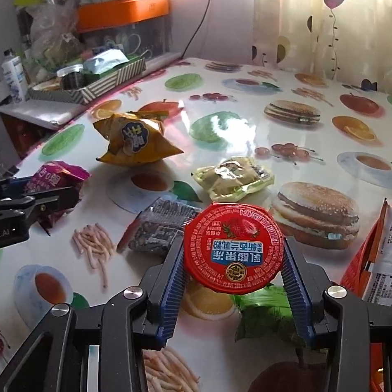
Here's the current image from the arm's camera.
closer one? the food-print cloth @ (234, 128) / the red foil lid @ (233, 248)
The red foil lid, by the look of it.
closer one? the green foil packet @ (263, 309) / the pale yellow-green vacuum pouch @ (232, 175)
The green foil packet, by the look of it.
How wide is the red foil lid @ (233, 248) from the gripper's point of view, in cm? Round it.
About 4 cm, judging by the image.
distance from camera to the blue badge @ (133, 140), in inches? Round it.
11 in from the camera.
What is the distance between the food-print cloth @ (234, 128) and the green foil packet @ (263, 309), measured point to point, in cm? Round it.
~27 cm
